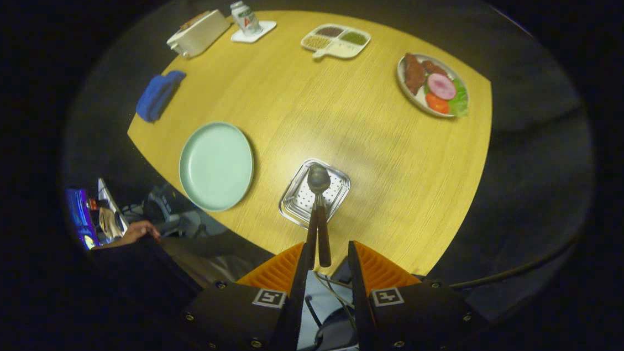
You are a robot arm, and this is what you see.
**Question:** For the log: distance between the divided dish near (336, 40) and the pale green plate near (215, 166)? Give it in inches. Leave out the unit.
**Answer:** 18

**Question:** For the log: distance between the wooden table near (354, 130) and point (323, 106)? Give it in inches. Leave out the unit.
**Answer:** 3

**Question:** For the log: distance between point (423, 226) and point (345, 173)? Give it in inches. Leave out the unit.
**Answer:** 8

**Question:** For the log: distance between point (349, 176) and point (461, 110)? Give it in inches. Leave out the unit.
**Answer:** 13

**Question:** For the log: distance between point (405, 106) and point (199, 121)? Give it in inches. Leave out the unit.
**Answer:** 19

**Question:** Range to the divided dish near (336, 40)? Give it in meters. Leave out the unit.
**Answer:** 0.34

